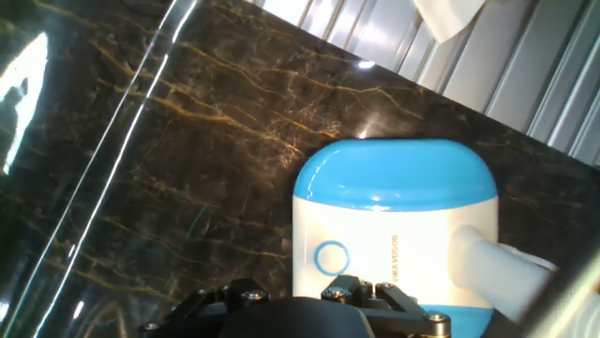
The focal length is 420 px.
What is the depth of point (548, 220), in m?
0.35
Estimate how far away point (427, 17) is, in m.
0.34
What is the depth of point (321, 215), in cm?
31.9
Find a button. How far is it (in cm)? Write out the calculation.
Pixel: (332, 257)
Edges: (314, 258), (349, 258)
Apparent size = 349 - 314 = 35 px
Actual size ≈ 2.6 cm
Distance from the camera = focal length · actual size / apparent size = 420 · 2.6 / 35 = 31.2 cm
